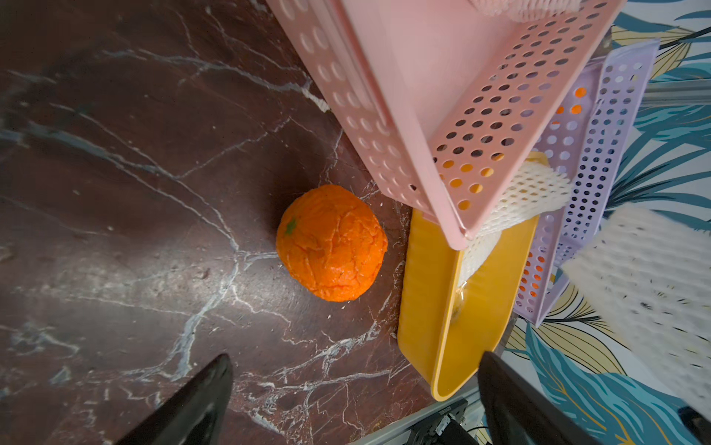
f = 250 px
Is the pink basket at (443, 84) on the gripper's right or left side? right
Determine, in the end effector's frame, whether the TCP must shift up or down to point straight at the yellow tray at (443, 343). down
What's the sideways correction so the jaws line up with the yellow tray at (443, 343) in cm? right by 7.8 cm
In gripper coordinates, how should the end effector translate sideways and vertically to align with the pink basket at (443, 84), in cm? right by 7.9 cm; up by 9.0 cm
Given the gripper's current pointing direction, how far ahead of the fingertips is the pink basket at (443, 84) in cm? approx. 18.5 cm
